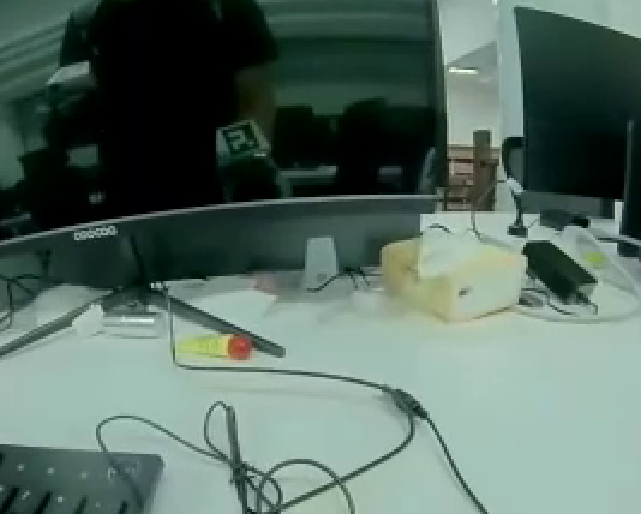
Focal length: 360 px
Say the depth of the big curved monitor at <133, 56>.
approx. 26.8 cm

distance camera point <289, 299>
approx. 39.3 cm

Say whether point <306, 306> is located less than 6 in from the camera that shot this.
no

